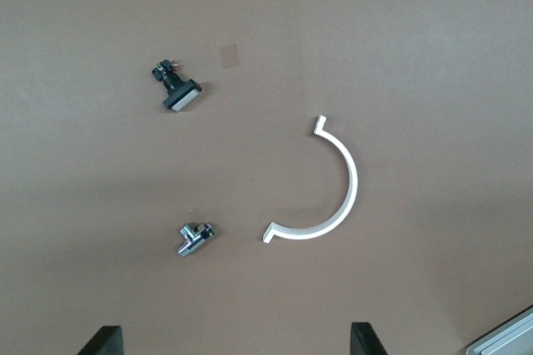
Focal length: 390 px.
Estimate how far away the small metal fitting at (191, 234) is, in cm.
58.5
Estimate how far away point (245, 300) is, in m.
0.586
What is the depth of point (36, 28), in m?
0.514
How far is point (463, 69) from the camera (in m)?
0.516
